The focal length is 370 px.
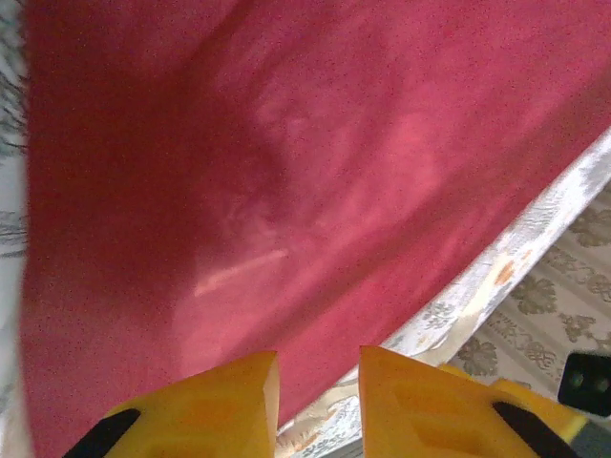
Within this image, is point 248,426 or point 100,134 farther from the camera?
point 100,134

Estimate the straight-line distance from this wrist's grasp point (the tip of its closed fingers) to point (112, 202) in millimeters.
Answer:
69

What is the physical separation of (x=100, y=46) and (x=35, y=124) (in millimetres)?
23

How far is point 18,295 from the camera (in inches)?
4.00

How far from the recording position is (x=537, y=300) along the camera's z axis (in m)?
0.605

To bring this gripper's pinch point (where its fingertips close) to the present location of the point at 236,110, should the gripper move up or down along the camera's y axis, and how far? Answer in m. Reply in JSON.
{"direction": "up", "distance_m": 0.068}

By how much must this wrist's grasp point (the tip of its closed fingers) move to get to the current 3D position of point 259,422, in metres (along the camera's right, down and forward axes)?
(-0.011, 0.002, -0.025)

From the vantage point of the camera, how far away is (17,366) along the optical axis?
0.115 meters

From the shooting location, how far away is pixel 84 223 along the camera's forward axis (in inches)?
3.94

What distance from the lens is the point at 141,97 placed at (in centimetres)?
8.8

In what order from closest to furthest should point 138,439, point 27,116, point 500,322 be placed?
1. point 138,439
2. point 27,116
3. point 500,322

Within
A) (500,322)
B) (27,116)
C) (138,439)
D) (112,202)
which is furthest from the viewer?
(500,322)

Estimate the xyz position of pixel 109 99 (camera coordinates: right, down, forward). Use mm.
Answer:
(-46, -30, 85)

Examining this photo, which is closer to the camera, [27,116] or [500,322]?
[27,116]

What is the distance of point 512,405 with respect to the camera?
6.3 centimetres

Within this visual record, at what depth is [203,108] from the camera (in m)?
0.098

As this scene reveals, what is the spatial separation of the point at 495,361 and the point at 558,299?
0.142 metres

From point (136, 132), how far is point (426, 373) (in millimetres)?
87

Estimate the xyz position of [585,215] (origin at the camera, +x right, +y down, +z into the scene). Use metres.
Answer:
(0.445, -0.023, 0.591)

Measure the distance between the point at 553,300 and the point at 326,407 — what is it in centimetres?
45.5

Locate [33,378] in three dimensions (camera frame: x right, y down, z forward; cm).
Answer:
(-9.1, 4.9, 12.2)

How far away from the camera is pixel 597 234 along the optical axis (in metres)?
0.577

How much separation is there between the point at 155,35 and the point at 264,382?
7.8cm

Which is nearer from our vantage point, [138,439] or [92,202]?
[138,439]

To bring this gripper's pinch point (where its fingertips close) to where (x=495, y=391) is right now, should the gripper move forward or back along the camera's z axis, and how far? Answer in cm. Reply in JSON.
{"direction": "back", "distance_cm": 2.6}

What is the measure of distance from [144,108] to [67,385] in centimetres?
10.6

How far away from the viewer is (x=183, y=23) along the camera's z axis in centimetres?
8.2
